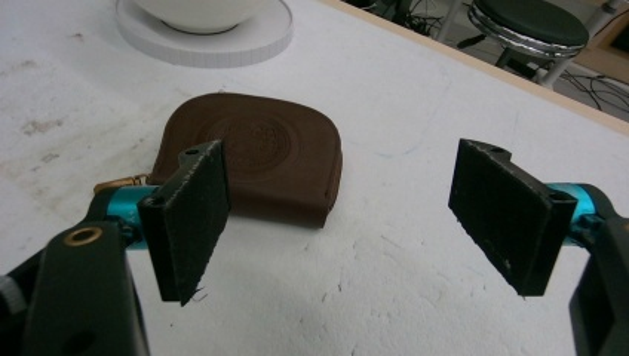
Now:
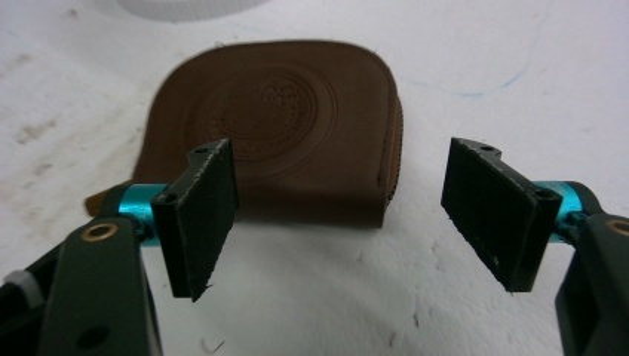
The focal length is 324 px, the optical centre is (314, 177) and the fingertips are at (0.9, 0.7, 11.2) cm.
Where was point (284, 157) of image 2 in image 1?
[265, 173]
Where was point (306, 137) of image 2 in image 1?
[281, 162]
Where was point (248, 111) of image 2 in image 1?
[242, 140]
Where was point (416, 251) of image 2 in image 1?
[343, 246]
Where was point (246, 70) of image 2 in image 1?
[241, 112]
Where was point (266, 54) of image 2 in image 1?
[256, 104]
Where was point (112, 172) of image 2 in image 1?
[116, 169]
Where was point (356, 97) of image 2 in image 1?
[315, 142]
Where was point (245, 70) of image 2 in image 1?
[240, 112]
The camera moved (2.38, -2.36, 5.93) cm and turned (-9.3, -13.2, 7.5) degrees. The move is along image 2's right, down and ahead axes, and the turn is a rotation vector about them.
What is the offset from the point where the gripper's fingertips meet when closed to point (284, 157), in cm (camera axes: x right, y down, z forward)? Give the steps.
Match in image 1: (265, 173)
Lens distortion: small
Without the rotation = (265, 173) rotated by (9.3, 13.2, -7.5) degrees = (336, 122)
Shift in x = 336 - 284 = 52 px
Pixels from centre = 336 - 314 = 22 px
Depth = (focal length * move right - pixels from centre * move ahead) / shift = (324 * 2.38 - 22 * 5.93) / 52 = (771.12 - 130.46) / 52 = 640.66 / 52 = 12.3 cm
Right of the camera = (x - centre x) * depth / focal length = (284 - 314) * 12.3 / 324 = -1.1 cm
Down from the camera = (y - centre y) * depth / focal length = (157 - 177) * 12.3 / 324 = -0.8 cm
From the fingertips = (right, down, depth) - fingertips = (-1.1, -0.8, 12.3) - (0.9, 0.7, 11.2) = (-2.0, -1.5, 1.1) cm
Would closing now pinch that exact spot? maybe
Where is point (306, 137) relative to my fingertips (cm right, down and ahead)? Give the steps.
Match in image 1: (281, 162)
Lens distortion: small
Without the rotation = (281, 162) rotated by (9.3, 13.2, -7.5) degrees = (351, 108)
Shift in x = 351 - 306 = 45 px
Pixels from centre = 351 - 314 = 37 px
Depth = (focal length * move right - pixels from centre * move ahead) / shift = (324 * 2.38 - 37 * 5.93) / 45 = (771.12 - 219.41) / 45 = 551.71 / 45 = 12.3 cm
Right of the camera = (x - centre x) * depth / focal length = (306 - 314) * 12.3 / 324 = -0.3 cm
Down from the camera = (y - centre y) * depth / focal length = (137 - 177) * 12.3 / 324 = -1.5 cm
From the fingertips = (right, down, depth) - fingertips = (-0.3, -1.5, 12.3) - (0.9, 0.7, 11.2) = (-1.2, -2.2, 1.1) cm
Would closing now pinch that exact spot? no
